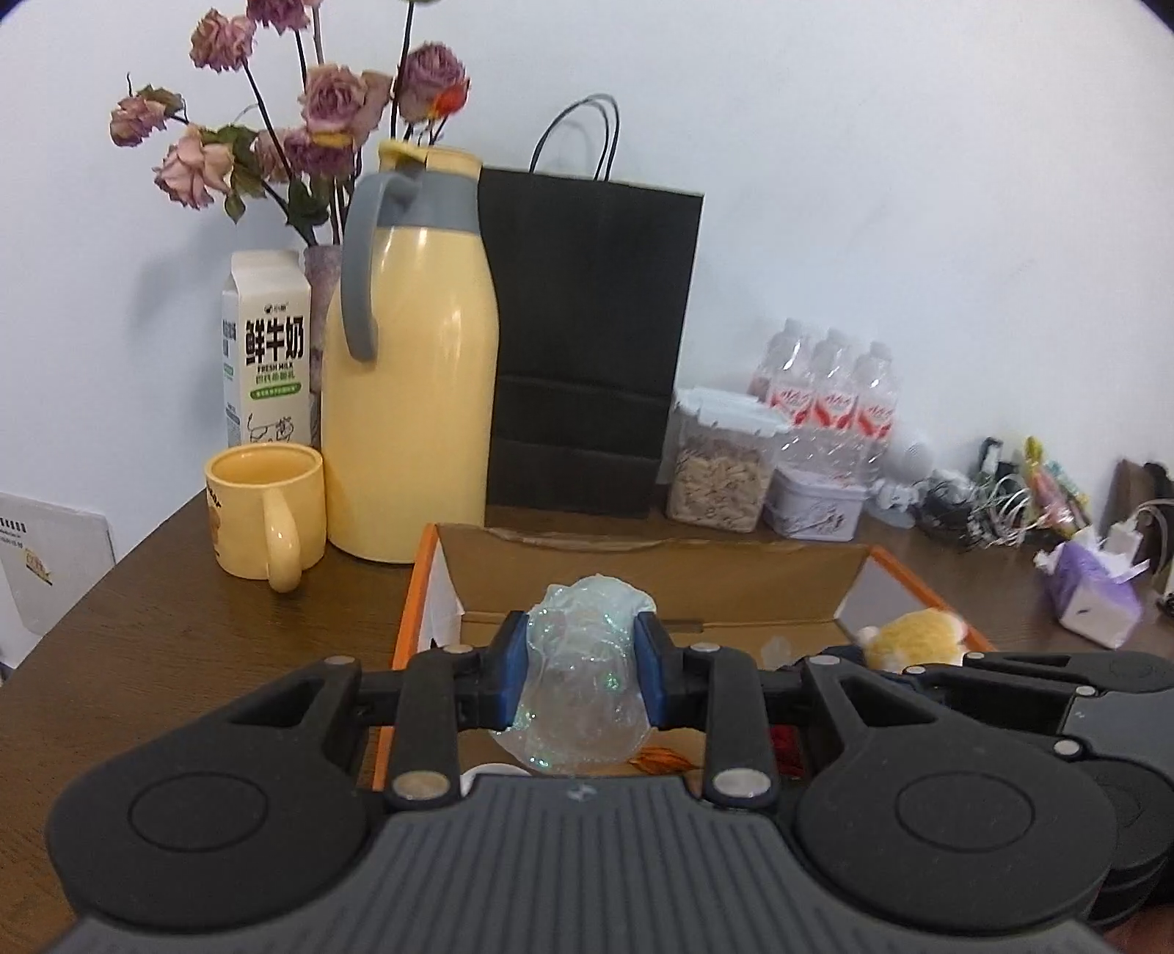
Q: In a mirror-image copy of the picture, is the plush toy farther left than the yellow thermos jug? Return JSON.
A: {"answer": "yes"}
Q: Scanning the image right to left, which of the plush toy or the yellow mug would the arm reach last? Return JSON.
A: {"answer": "the yellow mug"}
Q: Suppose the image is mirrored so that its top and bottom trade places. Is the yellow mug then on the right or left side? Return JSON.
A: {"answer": "left"}
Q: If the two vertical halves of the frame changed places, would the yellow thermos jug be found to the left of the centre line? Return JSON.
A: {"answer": "no"}
